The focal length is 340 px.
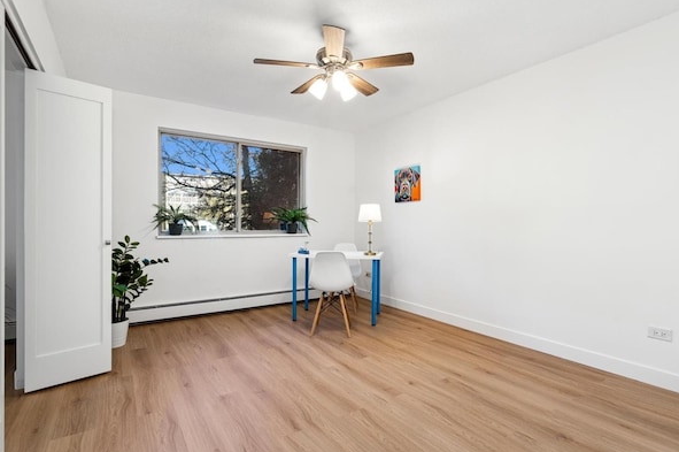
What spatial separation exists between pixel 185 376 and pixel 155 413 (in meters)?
0.47

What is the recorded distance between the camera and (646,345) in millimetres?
2268

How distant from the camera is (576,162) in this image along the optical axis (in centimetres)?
264

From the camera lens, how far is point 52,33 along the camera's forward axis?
253 centimetres

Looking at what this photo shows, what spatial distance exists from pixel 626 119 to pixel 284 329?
133 inches

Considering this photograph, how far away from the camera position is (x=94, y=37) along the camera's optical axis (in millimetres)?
2611

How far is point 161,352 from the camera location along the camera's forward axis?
2866 millimetres

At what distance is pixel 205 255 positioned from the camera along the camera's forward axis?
4060 mm

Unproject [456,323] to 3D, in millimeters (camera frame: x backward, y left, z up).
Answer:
(-3548, -1250, -1039)

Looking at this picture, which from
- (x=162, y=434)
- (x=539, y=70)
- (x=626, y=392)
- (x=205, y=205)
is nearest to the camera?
(x=162, y=434)

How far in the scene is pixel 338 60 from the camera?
2.46 metres

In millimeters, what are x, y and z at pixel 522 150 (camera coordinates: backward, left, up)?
(-3019, -1653, 685)

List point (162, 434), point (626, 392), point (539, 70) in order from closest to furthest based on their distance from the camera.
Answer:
point (162, 434), point (626, 392), point (539, 70)

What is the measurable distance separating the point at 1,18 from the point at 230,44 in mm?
1385

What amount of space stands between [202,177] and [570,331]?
412cm

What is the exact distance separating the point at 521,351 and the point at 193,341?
2922 millimetres

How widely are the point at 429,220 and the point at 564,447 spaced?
260cm

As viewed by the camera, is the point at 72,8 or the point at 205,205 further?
the point at 205,205

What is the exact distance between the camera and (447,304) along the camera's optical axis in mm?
3672

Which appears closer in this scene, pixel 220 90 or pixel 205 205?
pixel 220 90

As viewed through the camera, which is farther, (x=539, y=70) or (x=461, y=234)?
(x=461, y=234)

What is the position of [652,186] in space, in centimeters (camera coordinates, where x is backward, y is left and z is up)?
(-226, -214, 27)

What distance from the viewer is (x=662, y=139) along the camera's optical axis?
2.22 m
